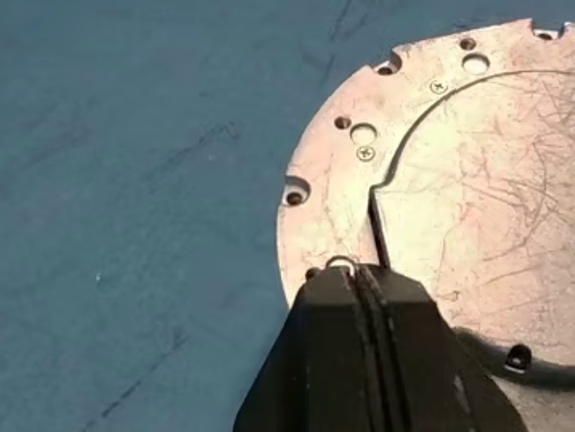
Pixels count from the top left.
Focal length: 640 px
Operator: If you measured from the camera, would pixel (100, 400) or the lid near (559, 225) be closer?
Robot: lid near (559, 225)
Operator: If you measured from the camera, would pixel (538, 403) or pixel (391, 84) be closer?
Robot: pixel (538, 403)
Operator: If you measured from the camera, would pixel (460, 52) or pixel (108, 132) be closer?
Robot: pixel (460, 52)
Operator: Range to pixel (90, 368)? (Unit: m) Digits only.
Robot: 0.131
